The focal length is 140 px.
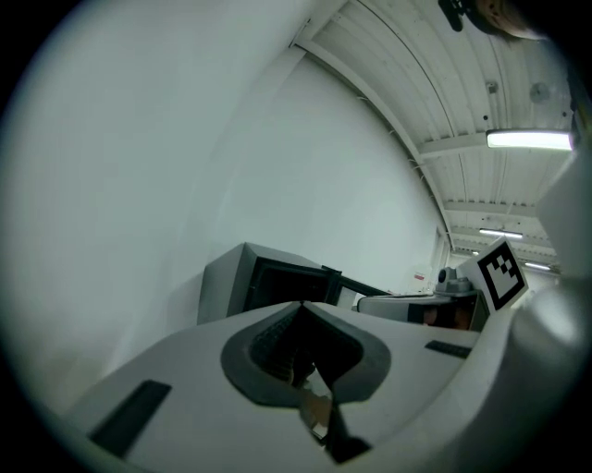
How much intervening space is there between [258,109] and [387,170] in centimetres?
139.6

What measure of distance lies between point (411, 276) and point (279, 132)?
270.2 cm

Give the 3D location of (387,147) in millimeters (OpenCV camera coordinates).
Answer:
(1016, -1008, 1318)

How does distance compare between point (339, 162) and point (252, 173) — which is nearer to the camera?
point (252, 173)

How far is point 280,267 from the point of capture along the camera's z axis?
0.50 m

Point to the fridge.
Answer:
(264, 282)

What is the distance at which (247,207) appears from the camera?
0.75 metres

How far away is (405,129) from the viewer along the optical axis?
1194 millimetres

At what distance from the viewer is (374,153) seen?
1.20m

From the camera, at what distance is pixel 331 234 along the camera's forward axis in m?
1.04

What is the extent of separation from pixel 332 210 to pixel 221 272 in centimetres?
85.6

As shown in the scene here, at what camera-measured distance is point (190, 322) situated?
1.882 feet

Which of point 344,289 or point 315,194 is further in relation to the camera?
point 315,194

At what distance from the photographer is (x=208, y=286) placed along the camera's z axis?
0.68 metres

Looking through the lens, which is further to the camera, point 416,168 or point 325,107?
point 416,168

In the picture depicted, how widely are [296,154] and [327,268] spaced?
0.73 metres

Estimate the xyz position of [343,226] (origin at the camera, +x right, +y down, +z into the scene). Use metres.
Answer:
(0.352, -0.054, 1.093)

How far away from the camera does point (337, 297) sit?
57.9cm
